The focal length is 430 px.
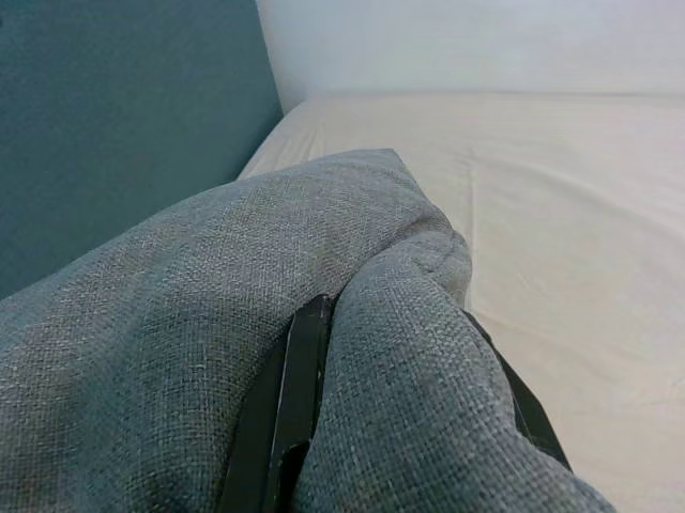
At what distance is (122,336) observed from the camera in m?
0.092

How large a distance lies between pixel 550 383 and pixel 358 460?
35.8cm

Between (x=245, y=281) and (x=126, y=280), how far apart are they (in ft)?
0.114

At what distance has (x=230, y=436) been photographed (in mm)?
70

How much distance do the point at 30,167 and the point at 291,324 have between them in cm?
40.1

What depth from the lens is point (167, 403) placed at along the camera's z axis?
0.072 meters

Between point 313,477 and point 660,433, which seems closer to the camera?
point 313,477

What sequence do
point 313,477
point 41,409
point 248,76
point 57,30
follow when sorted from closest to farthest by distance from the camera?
point 313,477
point 41,409
point 57,30
point 248,76

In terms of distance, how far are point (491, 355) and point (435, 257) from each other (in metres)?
0.064

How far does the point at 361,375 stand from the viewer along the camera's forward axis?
68 millimetres

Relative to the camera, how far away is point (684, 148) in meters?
0.548

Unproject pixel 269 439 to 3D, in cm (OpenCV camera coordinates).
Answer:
(-1.1, 2.7, 6.3)

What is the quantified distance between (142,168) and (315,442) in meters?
0.513

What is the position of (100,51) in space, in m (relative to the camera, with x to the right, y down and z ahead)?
(-0.239, -0.198, 0.426)

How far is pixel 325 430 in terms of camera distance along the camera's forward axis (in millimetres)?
64

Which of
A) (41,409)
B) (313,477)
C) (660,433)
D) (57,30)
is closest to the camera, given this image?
(313,477)

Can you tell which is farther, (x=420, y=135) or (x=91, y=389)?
(x=420, y=135)

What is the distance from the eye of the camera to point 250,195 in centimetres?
12.5

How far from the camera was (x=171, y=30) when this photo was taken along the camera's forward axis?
20.15 inches

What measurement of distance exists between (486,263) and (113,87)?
17.06 inches

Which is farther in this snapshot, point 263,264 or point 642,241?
point 642,241

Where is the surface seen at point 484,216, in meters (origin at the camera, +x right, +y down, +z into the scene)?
(0.170, -0.043, 0.518)

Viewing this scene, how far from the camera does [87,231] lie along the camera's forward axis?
44.7 centimetres
